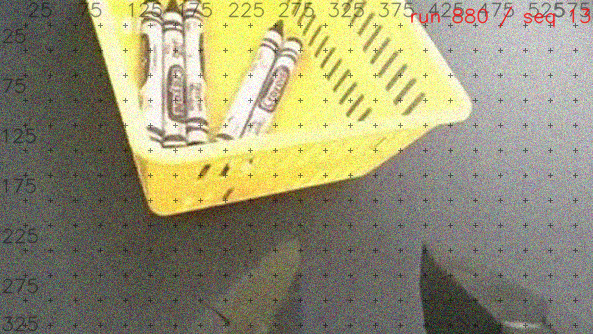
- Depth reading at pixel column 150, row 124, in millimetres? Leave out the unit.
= 188
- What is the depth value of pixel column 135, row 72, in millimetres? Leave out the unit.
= 210
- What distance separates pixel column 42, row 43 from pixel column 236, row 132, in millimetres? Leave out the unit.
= 84
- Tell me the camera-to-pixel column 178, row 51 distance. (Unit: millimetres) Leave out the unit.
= 212
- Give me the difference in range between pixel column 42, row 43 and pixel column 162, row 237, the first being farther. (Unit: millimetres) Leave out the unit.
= 29
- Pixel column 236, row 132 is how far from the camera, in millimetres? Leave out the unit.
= 199
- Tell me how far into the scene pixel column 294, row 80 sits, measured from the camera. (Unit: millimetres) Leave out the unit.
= 235
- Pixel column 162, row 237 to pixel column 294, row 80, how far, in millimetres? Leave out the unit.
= 97
